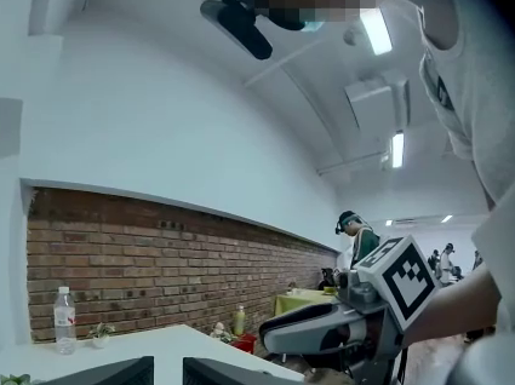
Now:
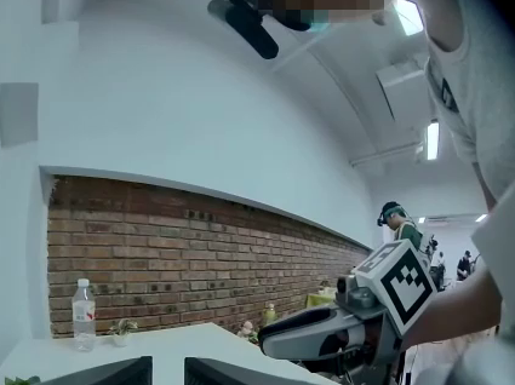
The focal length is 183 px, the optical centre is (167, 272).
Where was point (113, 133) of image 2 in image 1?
[91, 148]
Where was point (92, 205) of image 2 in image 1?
[70, 216]
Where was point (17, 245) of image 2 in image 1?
[0, 255]
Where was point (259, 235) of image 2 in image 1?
[228, 242]
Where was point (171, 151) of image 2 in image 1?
[145, 166]
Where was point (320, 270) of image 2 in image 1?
[288, 273]
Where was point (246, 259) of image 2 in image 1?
[216, 265]
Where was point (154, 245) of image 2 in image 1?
[129, 253]
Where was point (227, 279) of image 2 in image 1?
[198, 283]
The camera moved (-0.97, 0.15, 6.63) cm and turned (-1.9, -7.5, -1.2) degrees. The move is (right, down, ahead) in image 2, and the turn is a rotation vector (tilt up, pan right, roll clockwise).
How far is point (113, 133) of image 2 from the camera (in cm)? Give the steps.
Same point in image 1: (91, 148)
Lens distortion: too large to triangulate
Depth: about 65.8 cm
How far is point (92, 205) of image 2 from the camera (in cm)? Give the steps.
Same point in image 1: (70, 216)
Lens distortion: too large to triangulate
Depth: about 78.3 cm
